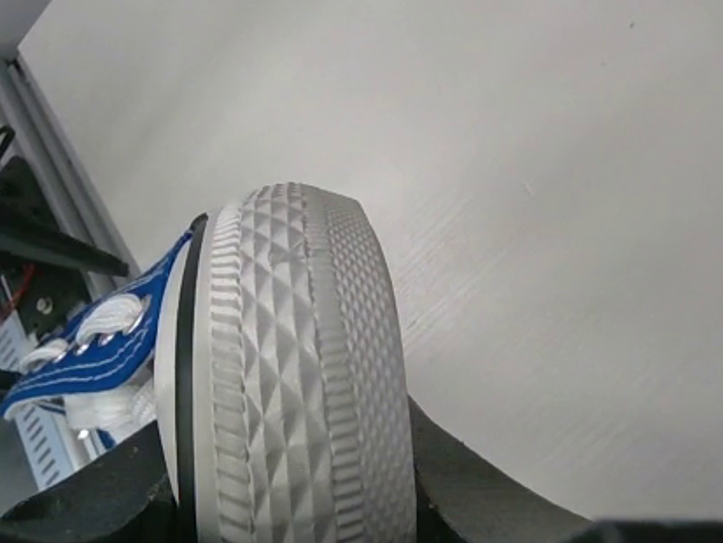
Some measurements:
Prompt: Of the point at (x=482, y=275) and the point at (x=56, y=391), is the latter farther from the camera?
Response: No.

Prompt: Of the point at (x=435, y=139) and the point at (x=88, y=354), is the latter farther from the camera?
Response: No.

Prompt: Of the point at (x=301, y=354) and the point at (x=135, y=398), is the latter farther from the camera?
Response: Yes.

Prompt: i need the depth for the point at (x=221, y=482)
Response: 0.075 meters.

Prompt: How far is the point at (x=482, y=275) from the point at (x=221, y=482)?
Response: 0.318 meters.

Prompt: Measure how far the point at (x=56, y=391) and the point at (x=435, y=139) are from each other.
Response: 0.308 meters.

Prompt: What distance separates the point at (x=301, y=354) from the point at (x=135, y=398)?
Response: 0.079 meters.

